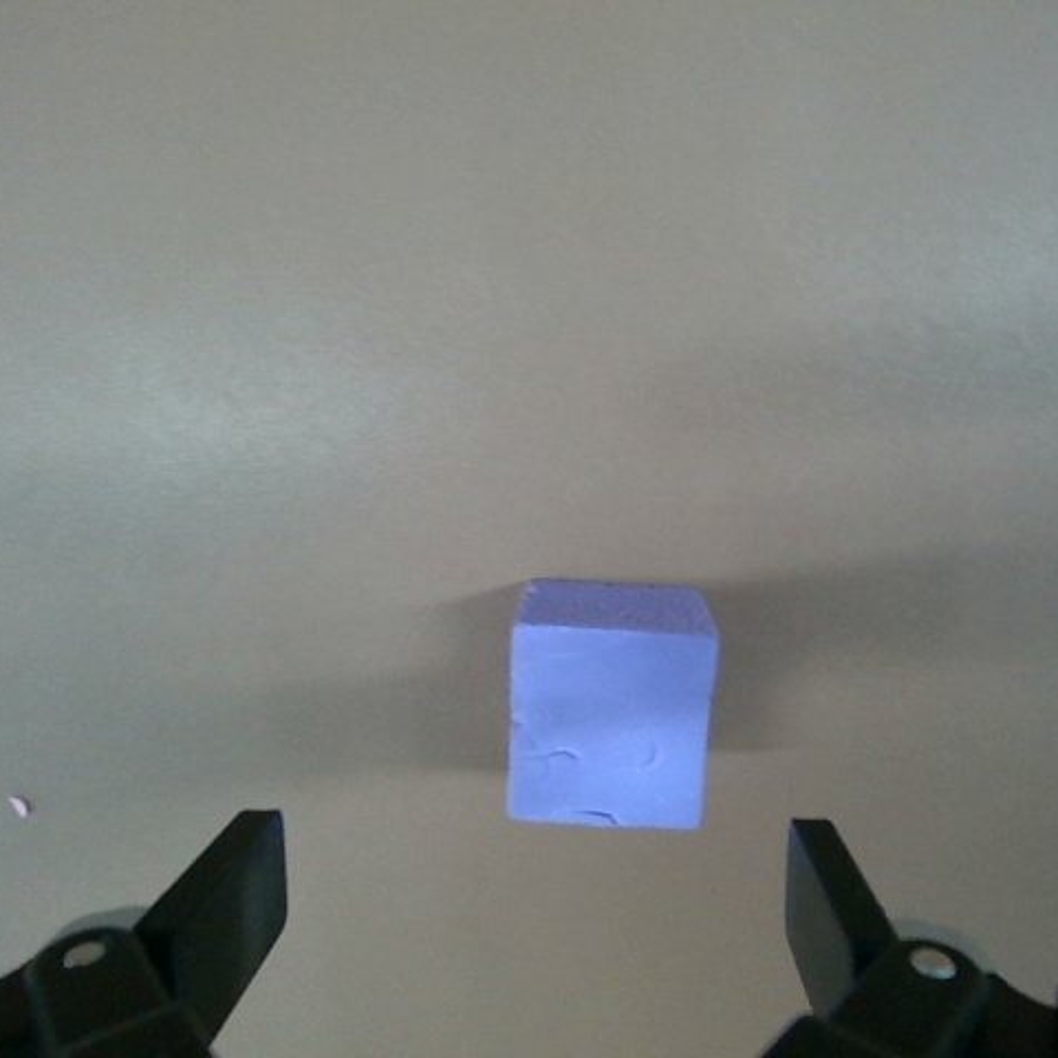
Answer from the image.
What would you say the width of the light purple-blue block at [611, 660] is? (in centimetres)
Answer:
Approximately 5.6 centimetres.
